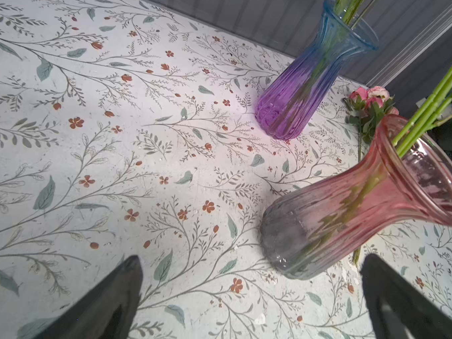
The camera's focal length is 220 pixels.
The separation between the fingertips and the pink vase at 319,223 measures 16.4 cm.
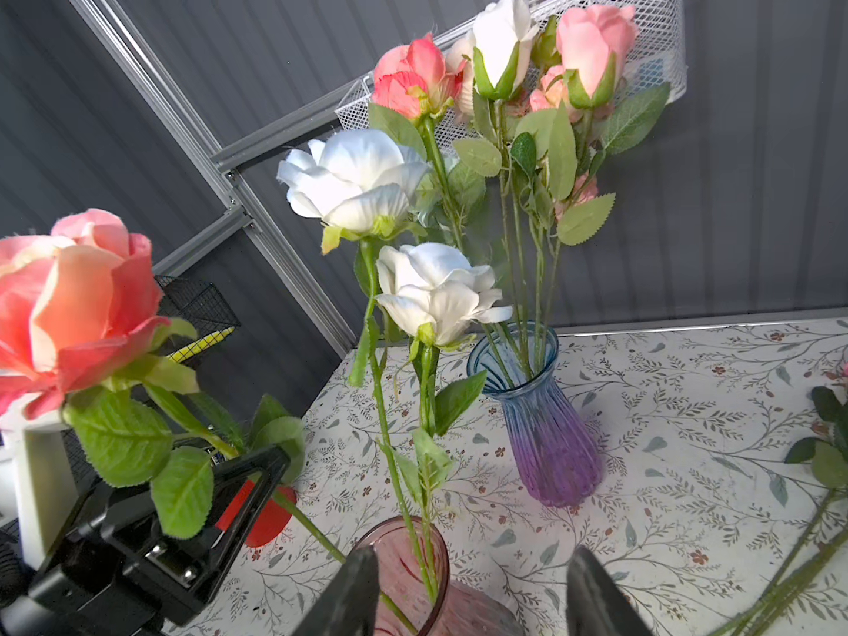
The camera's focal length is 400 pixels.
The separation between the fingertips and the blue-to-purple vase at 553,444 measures 36.2 cm.
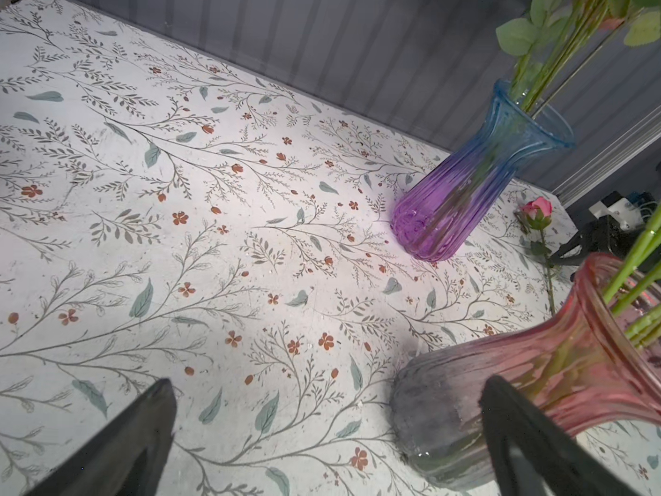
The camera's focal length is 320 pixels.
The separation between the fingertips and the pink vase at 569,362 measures 18.0 cm.
